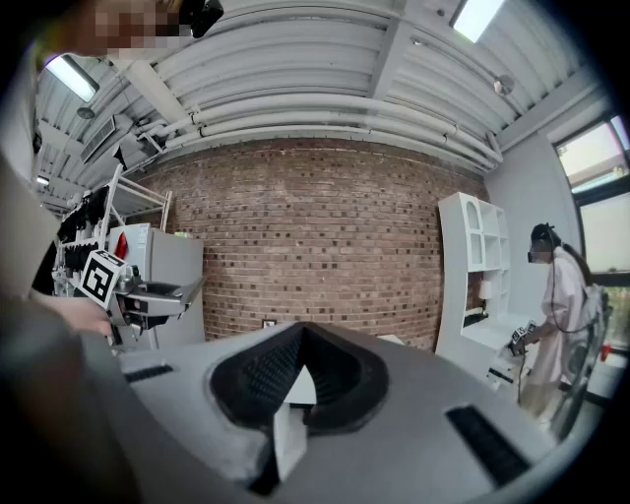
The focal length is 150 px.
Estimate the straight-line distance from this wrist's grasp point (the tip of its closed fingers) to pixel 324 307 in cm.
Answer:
106.8

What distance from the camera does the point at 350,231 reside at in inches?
44.98

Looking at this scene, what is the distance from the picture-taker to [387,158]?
3.941ft

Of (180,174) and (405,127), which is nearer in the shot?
(405,127)

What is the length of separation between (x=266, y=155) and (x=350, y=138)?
2.693 ft

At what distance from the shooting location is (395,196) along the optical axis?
1.171 metres

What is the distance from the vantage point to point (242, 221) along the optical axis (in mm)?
1139

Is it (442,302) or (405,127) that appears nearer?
(405,127)

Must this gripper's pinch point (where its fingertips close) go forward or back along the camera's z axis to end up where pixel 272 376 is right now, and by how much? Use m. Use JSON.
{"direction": "back", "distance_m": 0.037}

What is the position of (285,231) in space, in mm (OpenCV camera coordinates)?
(-191, -154, 1137)

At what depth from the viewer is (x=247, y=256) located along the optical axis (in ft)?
3.676

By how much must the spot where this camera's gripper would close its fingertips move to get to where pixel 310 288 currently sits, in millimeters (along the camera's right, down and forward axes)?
(6, 230, 1003)

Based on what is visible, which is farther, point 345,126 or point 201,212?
point 201,212

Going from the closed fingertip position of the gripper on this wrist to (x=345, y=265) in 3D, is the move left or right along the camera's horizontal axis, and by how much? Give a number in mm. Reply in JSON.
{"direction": "right", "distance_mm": 271}

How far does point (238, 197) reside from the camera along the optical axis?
115.4 centimetres

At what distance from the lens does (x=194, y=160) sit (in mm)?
1185

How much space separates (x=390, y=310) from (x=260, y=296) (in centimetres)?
105.8

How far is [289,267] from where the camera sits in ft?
3.672

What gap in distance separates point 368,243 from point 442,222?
75.6cm

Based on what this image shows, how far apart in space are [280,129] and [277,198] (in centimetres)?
62.1

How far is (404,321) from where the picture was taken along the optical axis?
3.581 ft

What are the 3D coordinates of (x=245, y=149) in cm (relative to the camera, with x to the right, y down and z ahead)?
(-62.1, -98.2, 119.4)

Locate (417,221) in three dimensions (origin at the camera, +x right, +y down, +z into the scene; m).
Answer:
(0.963, -0.267, 1.156)

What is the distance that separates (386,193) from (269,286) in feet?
4.118

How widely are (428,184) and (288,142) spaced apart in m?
1.430
